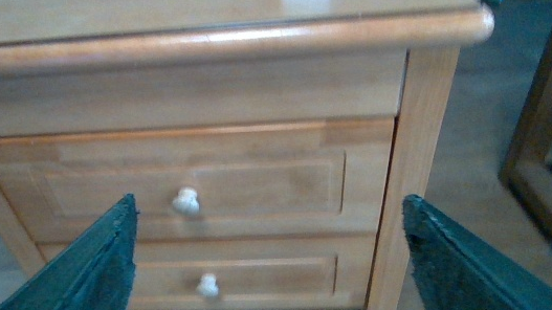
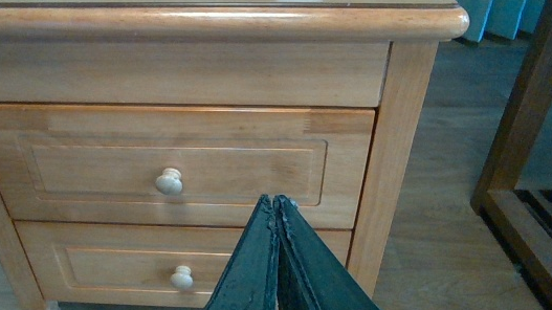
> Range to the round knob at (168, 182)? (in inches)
15 inches
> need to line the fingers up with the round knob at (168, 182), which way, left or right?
left
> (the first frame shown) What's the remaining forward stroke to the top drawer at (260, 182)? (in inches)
9 inches
